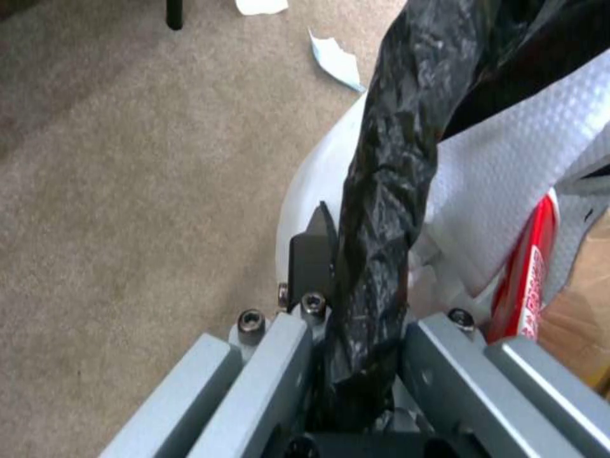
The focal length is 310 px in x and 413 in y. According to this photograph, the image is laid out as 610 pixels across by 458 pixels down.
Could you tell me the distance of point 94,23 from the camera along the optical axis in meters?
0.453

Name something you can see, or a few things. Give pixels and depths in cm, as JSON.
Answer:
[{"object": "white paper scrap", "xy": [333, 58], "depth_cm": 62.0}]

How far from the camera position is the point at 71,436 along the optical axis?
31.9cm

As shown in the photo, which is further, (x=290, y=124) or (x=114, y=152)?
(x=290, y=124)

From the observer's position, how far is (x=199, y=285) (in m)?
0.408

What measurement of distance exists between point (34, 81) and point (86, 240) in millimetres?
180

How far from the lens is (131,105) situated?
1.444 feet

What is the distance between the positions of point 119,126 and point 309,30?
38.7 centimetres

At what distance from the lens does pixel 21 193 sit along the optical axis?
1.182ft

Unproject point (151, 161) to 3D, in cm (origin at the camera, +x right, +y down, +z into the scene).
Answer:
(-21.2, -7.0, 43.0)

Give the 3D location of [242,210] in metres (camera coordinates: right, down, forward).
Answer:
(-0.092, -0.021, 0.462)

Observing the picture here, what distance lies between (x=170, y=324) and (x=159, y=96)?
25.5cm

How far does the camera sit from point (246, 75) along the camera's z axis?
0.534 metres

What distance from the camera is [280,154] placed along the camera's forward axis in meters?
0.517

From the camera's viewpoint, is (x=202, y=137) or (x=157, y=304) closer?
(x=157, y=304)

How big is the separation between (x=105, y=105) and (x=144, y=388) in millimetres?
290

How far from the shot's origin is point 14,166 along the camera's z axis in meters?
0.365

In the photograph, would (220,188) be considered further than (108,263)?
Yes
